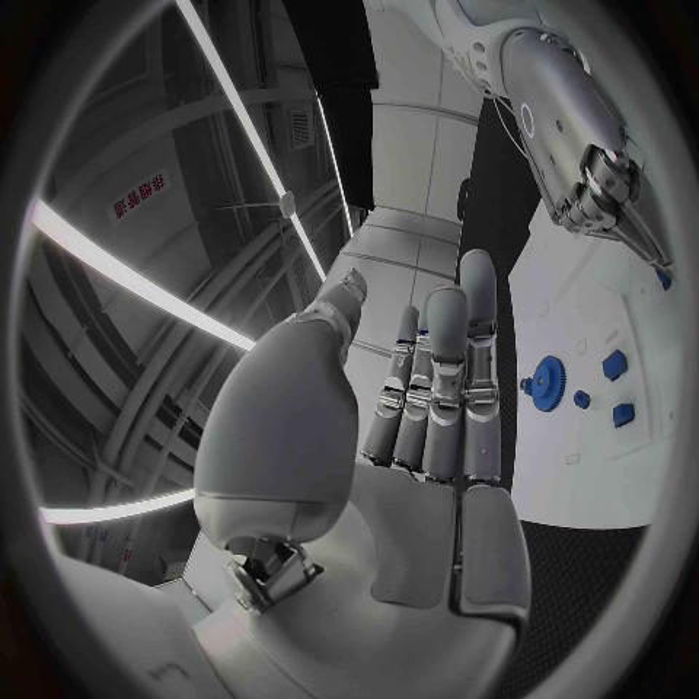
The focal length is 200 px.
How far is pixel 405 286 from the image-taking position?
5.845ft

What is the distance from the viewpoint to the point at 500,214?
429mm

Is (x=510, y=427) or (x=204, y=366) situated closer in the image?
(x=510, y=427)

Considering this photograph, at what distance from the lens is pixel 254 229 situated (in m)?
2.221

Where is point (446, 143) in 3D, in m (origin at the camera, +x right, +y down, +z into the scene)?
(0.804, -1.437, 1.266)

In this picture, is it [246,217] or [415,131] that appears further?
[246,217]

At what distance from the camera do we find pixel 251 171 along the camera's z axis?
2.017m

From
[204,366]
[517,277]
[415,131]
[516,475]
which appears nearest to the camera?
[516,475]

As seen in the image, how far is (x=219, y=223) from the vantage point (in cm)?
192.3

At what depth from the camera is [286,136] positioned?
2571mm

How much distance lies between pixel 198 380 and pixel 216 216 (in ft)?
5.197

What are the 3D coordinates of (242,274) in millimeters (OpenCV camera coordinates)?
(-1231, -663, 1931)

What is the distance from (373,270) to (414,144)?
1063 millimetres

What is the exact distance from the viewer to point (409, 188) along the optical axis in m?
1.784

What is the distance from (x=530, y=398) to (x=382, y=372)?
3.877 feet

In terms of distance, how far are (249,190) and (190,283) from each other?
1.251 meters

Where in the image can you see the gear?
[546, 380]

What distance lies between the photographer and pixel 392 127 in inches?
52.96
